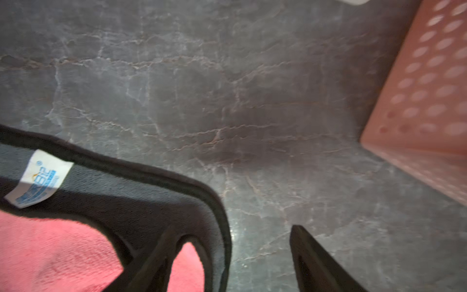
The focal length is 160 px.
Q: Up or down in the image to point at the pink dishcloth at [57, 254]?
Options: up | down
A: down
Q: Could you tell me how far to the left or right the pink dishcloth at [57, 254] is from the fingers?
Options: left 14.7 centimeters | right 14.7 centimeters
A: left 14.7 centimeters
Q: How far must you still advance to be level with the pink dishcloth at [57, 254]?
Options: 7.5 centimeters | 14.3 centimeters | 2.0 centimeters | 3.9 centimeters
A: 2.0 centimeters
